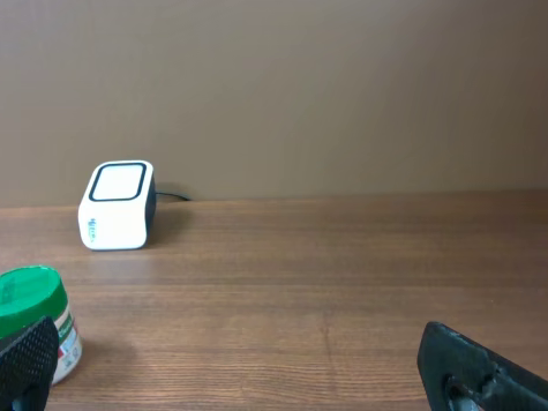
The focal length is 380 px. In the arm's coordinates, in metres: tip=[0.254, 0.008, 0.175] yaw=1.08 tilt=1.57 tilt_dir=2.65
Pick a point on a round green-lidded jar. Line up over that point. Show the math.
Round green-lidded jar: pixel (23, 296)
Spot straight below the gripper: below the picture
Gap right in the picture ≈ -0.173 m
Gap up in the picture ≈ 0.158 m
Picture right, in the arm's axes = (cos(yaw), sin(yaw)) = (cos(1.08), sin(1.08)) = (0.471, 0.882)
Picture up, in the arm's axes = (-sin(yaw), cos(yaw)) = (-0.882, 0.471)
Move = gap right × picture right + gap up × picture up = -0.173 × (0.471, 0.882) + 0.158 × (-0.882, 0.471) = (-0.221, -0.078) m
Goal = tip + move = (0.254, 0.008) + (-0.221, -0.078) = (0.033, -0.070) m
Distance to move = √((-0.221)² + (-0.078)²) = 0.234 m
Lined up before moving (within 0.02 m)? 0.234 ≥ 0.02, so no
